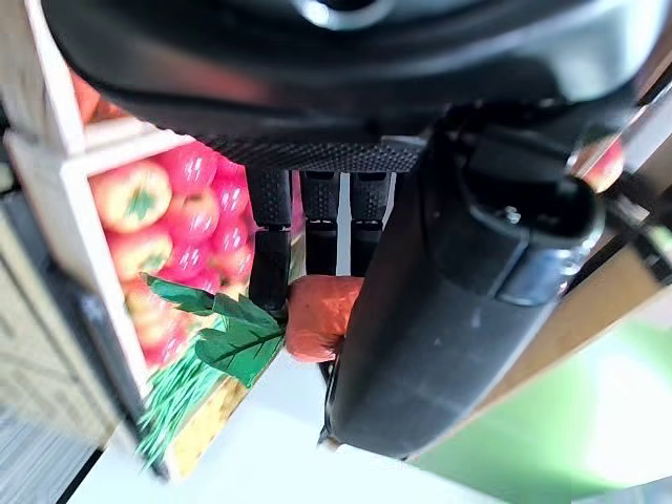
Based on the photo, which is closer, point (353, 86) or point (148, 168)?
point (353, 86)

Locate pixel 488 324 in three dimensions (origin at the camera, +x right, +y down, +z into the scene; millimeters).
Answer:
(24, 10, 55)

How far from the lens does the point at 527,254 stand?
4.7cm

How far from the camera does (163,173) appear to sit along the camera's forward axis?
33.3 cm

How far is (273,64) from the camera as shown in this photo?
0.042m

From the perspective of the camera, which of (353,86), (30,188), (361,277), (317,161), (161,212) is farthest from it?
(161,212)

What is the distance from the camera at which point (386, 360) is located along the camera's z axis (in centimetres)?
6.6

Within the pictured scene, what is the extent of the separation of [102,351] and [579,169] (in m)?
0.693

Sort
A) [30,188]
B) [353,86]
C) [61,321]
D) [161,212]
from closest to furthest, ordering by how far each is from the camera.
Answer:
[353,86], [30,188], [161,212], [61,321]

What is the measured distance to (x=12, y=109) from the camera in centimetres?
23.1

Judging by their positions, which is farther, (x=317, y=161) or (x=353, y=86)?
(x=317, y=161)

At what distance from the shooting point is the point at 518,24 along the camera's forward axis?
0.035m

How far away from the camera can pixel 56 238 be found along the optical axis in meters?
0.310

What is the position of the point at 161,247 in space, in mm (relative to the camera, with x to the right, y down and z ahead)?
(-216, -21, 364)

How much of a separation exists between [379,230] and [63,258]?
14.24 inches

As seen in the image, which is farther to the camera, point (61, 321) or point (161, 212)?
point (61, 321)

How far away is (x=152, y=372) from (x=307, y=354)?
0.507 metres

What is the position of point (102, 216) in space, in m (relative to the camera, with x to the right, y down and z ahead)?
(-0.229, -0.045, 0.294)

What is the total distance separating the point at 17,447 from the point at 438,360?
5.585 feet

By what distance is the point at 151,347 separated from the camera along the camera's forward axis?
45.8cm

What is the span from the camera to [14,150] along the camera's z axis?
25.5 centimetres

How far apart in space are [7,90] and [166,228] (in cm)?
17.6

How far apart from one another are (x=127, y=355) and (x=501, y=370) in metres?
0.515
